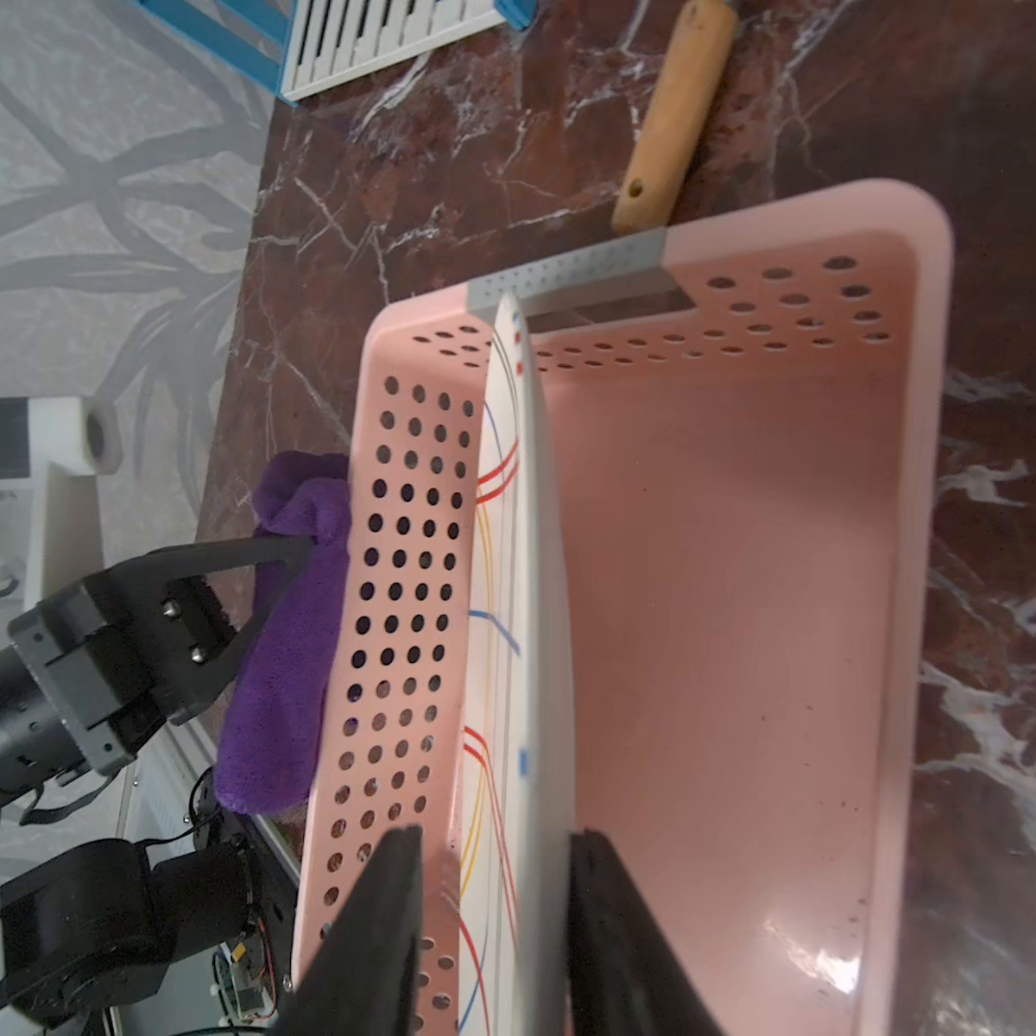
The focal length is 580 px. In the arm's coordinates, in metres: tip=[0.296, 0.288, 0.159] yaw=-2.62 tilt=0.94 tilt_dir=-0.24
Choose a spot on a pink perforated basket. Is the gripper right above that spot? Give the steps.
Pink perforated basket: pixel (756, 540)
Where the gripper would land: (811, 725)
Error right in the image ≈ -0.015 m
Error up in the image ≈ 0.060 m
Image right, in the arm's axes = (cos(yaw), sin(yaw)) = (cos(-2.62), sin(-2.62)) = (-0.867, -0.498)
Image up, in the arm's axes = (-sin(yaw), cos(yaw)) = (0.498, -0.867)
Move = error right × image right + error up × image up = -0.015 × (-0.867, -0.498) + 0.060 × (0.498, -0.867) = (0.043, -0.045) m
Goal = tip + move = (0.296, 0.288) + (0.043, -0.045) = (0.339, 0.243) m
Length of the move = √(0.043² + (-0.045)²) = 0.062 m
Lined up (within 0.02 m)? 0.062 ≥ 0.02, so no
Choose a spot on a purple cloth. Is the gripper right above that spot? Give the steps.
Purple cloth: pixel (290, 646)
Where the gripper would land: (811, 725)
Error right in the image ≈ -0.168 m
Error up in the image ≈ 0.021 m
Image right, in the arm's axes = (cos(yaw), sin(yaw)) = (cos(-2.62), sin(-2.62)) = (-0.867, -0.498)
Image up, in the arm's axes = (-sin(yaw), cos(yaw)) = (0.498, -0.867)
Move = error right × image right + error up × image up = -0.168 × (-0.867, -0.498) + 0.021 × (0.498, -0.867) = (0.156, 0.065) m
Goal = tip + move = (0.296, 0.288) + (0.156, 0.065) = (0.452, 0.353) m
Length of the move = √(0.156² + 0.065²) = 0.169 m
Lined up (within 0.02 m)? 0.169 ≥ 0.02, so no
